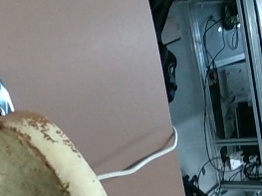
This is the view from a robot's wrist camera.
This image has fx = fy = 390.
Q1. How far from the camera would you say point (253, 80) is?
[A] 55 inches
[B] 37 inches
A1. A

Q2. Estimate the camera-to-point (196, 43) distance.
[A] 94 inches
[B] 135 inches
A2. A

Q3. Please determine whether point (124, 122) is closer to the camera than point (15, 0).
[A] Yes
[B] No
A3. B

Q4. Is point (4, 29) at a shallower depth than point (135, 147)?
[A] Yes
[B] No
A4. A

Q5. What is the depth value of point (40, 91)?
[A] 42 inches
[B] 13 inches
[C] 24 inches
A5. C

